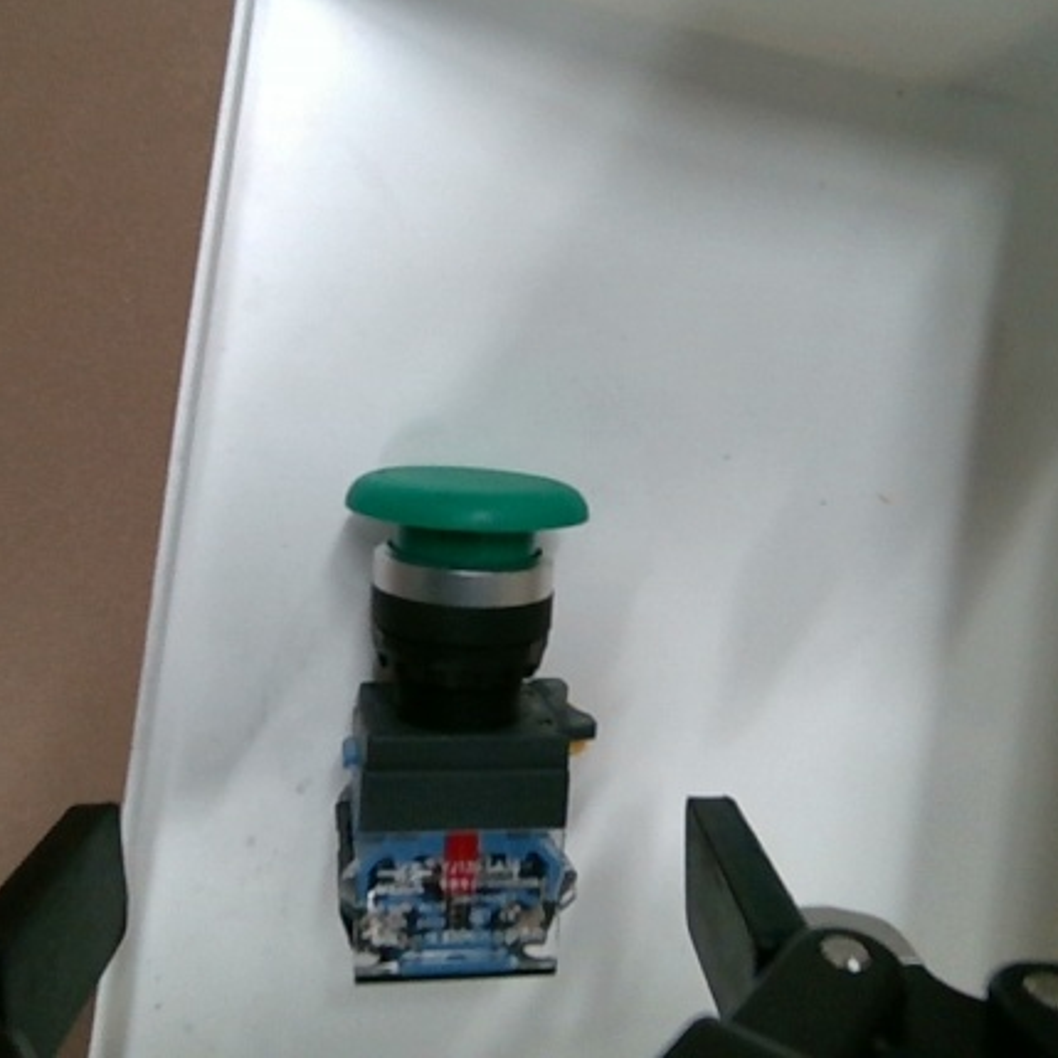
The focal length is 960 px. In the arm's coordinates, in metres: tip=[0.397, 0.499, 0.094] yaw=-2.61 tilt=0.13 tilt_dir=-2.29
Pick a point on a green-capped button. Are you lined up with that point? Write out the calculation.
Green-capped button: at (462, 704)
Where the gripper would land: (403, 817)
Gap right in the image: about 0.008 m
Gap up in the image: about 0.024 m
Image right, in the arm's axes = (cos(yaw), sin(yaw)) = (cos(-2.61), sin(-2.61)) = (-0.862, -0.507)
Image up, in the arm's axes = (-sin(yaw), cos(yaw)) = (0.507, -0.862)
Move = gap right * image right + gap up * image up = 0.008 * (-0.862, -0.507) + 0.024 * (0.507, -0.862) = (0.005, -0.025) m
New position = tip + move = (0.397, 0.499) + (0.005, -0.025) = (0.402, 0.474) m
Length of the move = sqrt(0.005^2 + (-0.025)^2) = 0.025 m
Lined up (within 0.02 m)? 0.025 >= 0.02, so no
